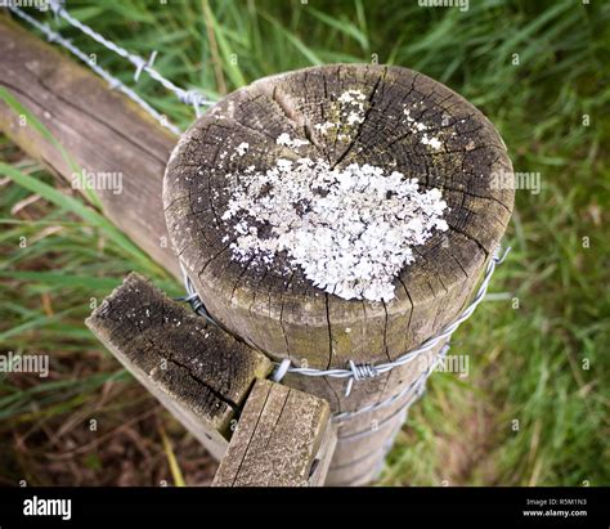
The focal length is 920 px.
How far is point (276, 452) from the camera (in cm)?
41.3
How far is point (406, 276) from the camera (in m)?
0.404
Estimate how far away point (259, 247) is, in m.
0.412
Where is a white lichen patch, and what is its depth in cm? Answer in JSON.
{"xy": [333, 223], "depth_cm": 41.4}
